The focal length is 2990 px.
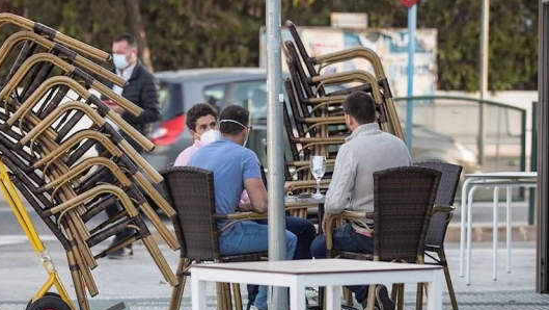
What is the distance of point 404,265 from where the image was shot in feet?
43.5

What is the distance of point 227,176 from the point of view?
18.3m

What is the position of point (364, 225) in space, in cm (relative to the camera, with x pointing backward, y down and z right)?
(-1823, 43, 55)

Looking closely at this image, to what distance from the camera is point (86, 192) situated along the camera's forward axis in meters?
16.7

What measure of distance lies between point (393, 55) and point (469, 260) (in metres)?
20.9

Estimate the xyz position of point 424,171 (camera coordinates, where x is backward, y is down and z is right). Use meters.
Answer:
(-17.57, 0.09, 0.89)

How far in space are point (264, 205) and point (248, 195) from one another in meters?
0.22

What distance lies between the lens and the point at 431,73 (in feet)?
145

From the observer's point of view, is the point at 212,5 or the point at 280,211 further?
the point at 212,5

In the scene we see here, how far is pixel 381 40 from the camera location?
43.5m

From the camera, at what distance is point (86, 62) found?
663 inches

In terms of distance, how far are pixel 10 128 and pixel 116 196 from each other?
715 mm

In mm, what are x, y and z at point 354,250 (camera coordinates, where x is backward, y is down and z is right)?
(-18431, 586, 493)

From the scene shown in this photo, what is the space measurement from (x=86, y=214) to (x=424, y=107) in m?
16.1

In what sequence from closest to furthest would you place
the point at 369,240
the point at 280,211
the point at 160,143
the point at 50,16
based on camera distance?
the point at 280,211
the point at 369,240
the point at 160,143
the point at 50,16

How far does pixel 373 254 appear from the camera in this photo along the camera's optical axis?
59.3 feet

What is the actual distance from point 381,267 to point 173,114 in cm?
1984

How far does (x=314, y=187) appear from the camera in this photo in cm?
2024

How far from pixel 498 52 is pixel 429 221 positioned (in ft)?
113

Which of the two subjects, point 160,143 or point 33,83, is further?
point 160,143

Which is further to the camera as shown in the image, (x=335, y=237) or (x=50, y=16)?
(x=50, y=16)

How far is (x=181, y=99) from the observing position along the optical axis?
108 ft

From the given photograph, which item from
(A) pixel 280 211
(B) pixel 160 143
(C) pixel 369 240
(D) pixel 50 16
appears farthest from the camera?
(D) pixel 50 16
